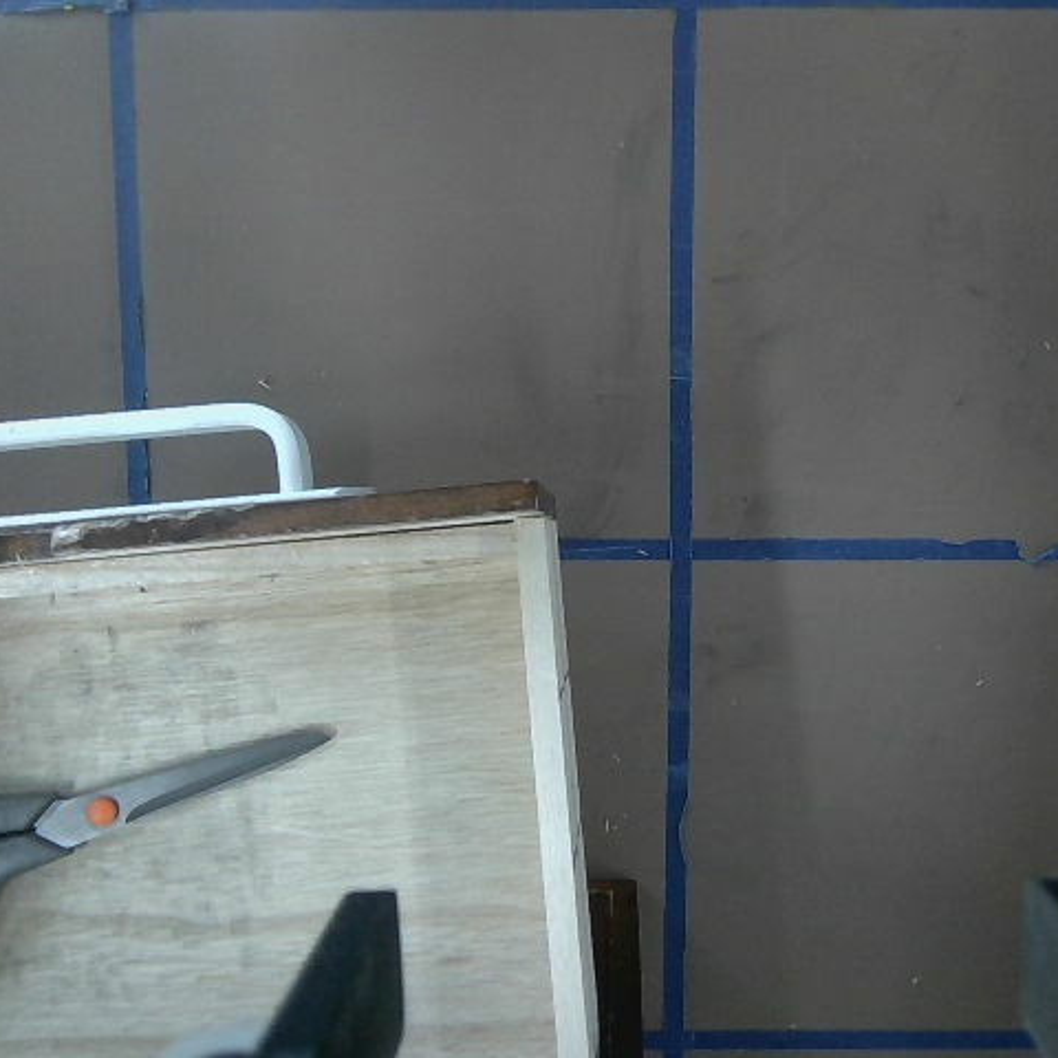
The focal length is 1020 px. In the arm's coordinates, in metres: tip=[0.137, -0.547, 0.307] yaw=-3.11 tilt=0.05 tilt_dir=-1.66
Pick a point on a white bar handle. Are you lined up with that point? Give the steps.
White bar handle: pixel (195, 419)
Spot straight below the gripper: (657, 621)
Error right in the picture ≈ -0.145 m
Error up in the picture ≈ 0.088 m
Picture right, in the arm's axes = (cos(yaw), sin(yaw)) = (cos(-3.11), sin(-3.11)) = (-1.000, -0.032)
Picture up, in the arm's axes = (-sin(yaw), cos(yaw)) = (0.032, -1.000)
Move = error right * picture right + error up * picture up = -0.145 * (-1.000, -0.032) + 0.088 * (0.032, -1.000) = (0.148, -0.083) m
Target = tip + move = (0.137, -0.547) + (0.148, -0.083) = (0.285, -0.630) m
Distance to move = sqrt(0.148^2 + (-0.083)^2) = 0.170 m
Lined up (within 0.02 m)? 0.170 >= 0.02, so no
